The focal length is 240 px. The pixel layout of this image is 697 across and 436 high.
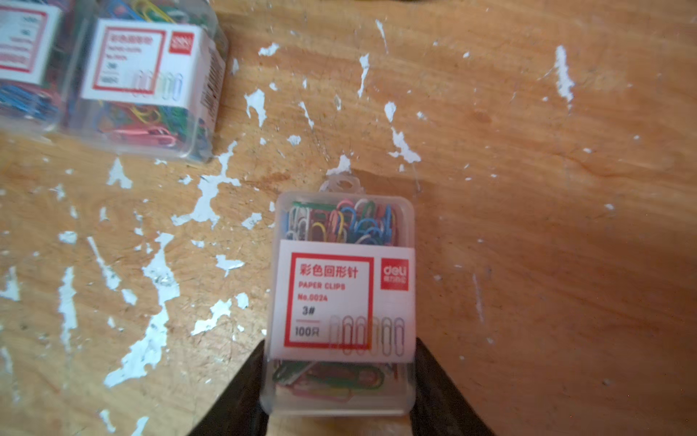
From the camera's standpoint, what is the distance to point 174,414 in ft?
0.367

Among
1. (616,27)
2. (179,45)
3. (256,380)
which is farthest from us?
(616,27)

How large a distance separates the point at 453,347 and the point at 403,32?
0.151m

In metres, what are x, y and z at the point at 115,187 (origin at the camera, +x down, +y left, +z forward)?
(-0.012, 0.118, 0.127)

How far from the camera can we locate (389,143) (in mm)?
125

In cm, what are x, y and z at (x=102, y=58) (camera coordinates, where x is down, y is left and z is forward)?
(-6.4, 10.6, 10.8)

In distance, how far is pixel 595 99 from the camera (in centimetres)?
12.4

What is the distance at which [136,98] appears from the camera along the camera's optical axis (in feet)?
0.349

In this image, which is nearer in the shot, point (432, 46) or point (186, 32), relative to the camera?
point (186, 32)

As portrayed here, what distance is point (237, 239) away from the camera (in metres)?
0.122

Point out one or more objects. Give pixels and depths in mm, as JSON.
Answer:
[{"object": "table", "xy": [529, 226], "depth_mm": 118}]

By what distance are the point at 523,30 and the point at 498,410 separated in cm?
17.6

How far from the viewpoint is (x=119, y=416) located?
112 mm

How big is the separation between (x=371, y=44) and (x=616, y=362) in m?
0.184

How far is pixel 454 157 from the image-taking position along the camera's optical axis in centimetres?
12.3

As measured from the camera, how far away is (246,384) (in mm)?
71

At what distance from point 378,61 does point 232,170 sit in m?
0.094

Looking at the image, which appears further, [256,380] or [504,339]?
[504,339]
